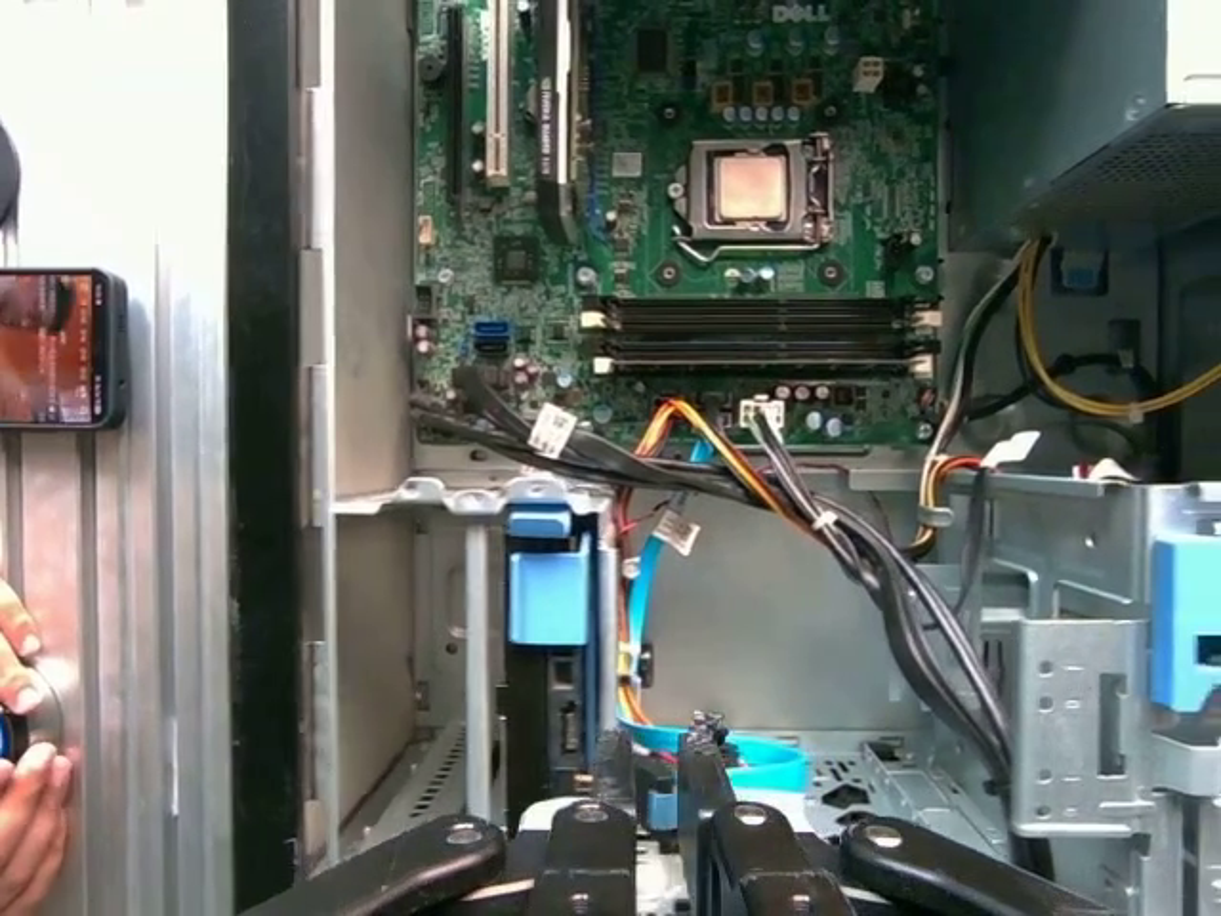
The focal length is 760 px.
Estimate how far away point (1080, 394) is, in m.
0.354
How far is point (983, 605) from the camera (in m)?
0.337
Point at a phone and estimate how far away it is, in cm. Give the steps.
Location: (56, 352)
Edge pixels: (63, 270), (63, 428)
Apparent size = 428 - 270 = 158 px
Physical size ≈ 7.7 cm
Depth = focal length · physical size / apparent size = 760 · 7.7 / 158 = 37.0 cm
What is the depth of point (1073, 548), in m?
0.240
